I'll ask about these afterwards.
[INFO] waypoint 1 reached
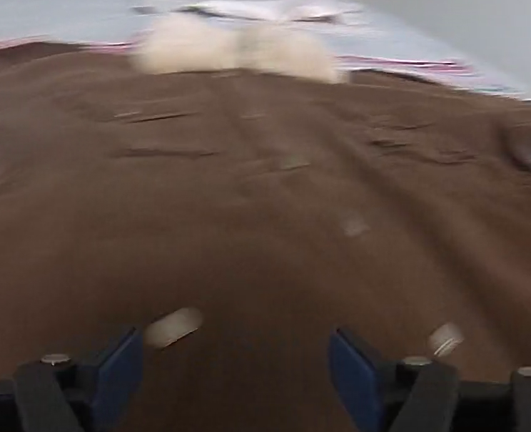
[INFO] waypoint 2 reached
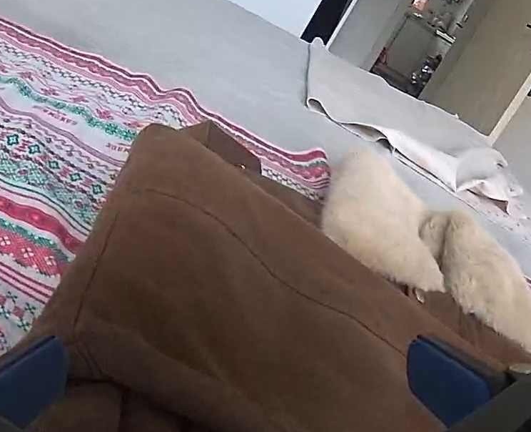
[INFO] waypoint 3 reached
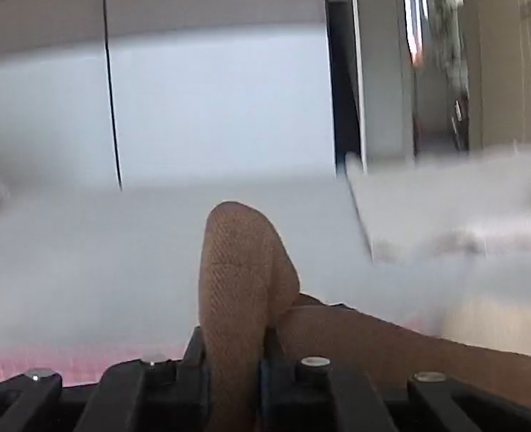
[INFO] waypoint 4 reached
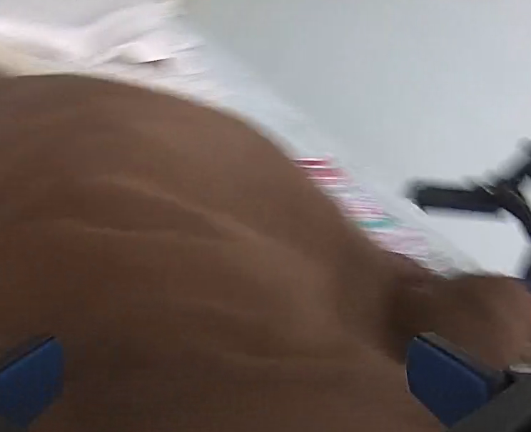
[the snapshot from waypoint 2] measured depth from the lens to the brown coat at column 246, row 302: 280mm
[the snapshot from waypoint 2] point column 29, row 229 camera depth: 272mm
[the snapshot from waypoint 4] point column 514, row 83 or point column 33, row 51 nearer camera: point column 33, row 51
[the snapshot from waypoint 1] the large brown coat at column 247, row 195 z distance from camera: 357mm
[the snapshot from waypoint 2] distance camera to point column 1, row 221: 264mm
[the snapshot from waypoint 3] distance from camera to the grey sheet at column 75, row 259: 755mm
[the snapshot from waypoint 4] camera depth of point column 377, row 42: 1512mm
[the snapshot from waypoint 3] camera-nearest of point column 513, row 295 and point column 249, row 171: point column 513, row 295
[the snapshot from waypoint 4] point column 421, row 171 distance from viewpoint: 1435mm
